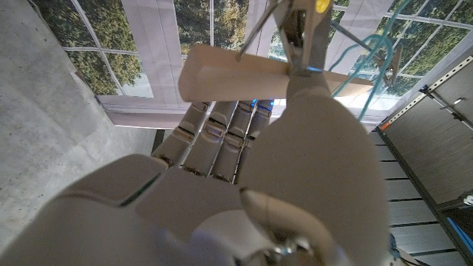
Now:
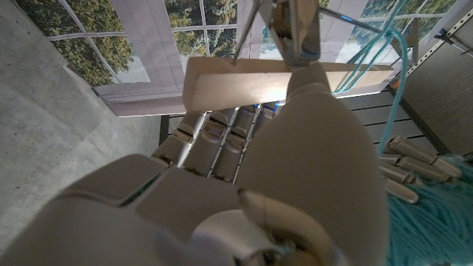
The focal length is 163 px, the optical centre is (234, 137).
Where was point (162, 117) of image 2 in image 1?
[157, 131]
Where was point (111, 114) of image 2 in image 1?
[108, 122]
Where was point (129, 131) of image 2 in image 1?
[123, 140]
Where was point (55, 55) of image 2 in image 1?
[65, 61]
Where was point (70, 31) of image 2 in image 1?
[86, 45]
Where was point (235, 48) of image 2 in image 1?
hidden
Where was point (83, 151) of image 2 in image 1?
[74, 157]
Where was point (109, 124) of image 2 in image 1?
[104, 131]
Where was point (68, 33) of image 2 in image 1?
[83, 46]
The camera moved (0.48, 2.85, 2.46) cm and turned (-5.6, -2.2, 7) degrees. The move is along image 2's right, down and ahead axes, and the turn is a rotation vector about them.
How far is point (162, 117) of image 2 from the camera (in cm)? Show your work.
Same point in image 1: (157, 131)
Lens distortion: small
With the camera's turn undone = (157, 131) rotated by (5.6, 2.2, -7) degrees = (163, 124)
Parallax in y = 124 - 117 = 7 px, too small to triangulate
Depth by eye: about 148.5 cm
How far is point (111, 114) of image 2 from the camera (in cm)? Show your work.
Same point in image 1: (108, 122)
Lens distortion: small
With the camera's turn undone = (108, 122) rotated by (5.6, 2.2, -7) degrees = (115, 121)
Parallax in y = 121 - 114 = 7 px, too small to triangulate
Depth by eye: about 84.2 cm
